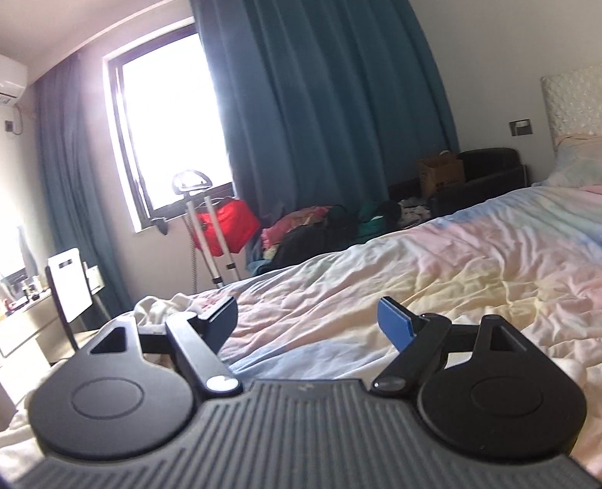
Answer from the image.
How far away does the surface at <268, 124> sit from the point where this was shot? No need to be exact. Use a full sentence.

By my estimate, the surface at <268, 124> is 5 feet from the camera.

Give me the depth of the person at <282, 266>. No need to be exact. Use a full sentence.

This image doesn't seem to have a person in it.

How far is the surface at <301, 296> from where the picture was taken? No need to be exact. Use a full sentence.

The range from the camera to the surface at <301, 296> is 2 feet.

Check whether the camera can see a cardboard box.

yes

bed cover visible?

yes

